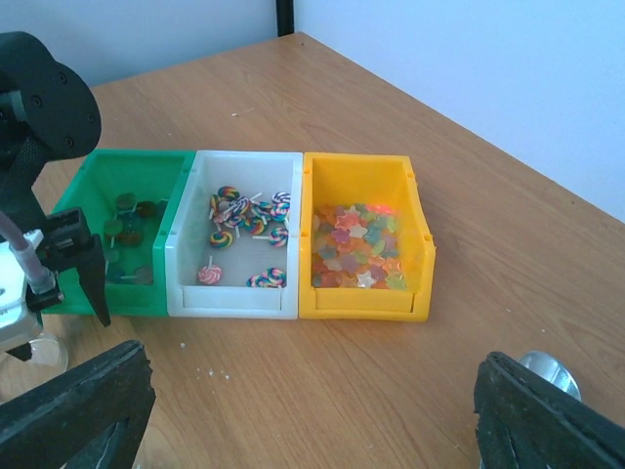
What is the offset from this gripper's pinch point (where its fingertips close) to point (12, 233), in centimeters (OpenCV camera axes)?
(-18.2, -3.4, 13.3)

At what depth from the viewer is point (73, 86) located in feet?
0.78

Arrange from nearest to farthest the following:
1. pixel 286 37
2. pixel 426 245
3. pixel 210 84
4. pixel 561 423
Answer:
pixel 561 423, pixel 426 245, pixel 210 84, pixel 286 37

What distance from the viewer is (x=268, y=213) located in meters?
0.46

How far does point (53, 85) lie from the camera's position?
0.739ft

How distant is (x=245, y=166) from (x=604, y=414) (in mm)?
417

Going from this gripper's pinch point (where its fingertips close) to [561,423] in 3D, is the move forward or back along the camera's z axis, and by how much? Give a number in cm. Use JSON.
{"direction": "back", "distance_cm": 3.4}

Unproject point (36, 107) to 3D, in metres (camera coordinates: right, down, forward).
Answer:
(-0.157, -0.072, 0.216)

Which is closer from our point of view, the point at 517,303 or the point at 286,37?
the point at 517,303

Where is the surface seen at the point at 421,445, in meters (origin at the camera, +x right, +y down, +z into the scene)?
(0.088, 0.172, 0.310)

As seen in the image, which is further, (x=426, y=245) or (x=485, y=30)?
(x=485, y=30)

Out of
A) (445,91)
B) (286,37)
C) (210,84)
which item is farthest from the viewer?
(286,37)

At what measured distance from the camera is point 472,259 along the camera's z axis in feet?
1.43

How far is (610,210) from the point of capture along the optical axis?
48.7cm

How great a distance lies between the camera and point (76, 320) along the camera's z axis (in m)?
0.38

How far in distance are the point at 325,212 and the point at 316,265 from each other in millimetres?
78

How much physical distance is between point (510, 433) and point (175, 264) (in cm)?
31.4

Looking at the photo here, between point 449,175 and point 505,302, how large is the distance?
204mm

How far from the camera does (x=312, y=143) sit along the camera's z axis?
22.68 inches

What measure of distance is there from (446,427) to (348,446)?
0.09 m

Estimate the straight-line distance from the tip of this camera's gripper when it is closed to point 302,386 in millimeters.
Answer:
265

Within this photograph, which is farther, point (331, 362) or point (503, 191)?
point (503, 191)

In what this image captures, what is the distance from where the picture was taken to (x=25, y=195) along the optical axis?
0.27 metres

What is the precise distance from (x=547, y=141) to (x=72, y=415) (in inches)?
23.53

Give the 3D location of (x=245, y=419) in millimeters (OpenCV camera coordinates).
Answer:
(-57, 157, 321)

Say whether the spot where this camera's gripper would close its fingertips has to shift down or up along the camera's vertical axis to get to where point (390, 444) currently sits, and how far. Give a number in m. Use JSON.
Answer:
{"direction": "down", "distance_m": 0.138}

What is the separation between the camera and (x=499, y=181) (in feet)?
1.73
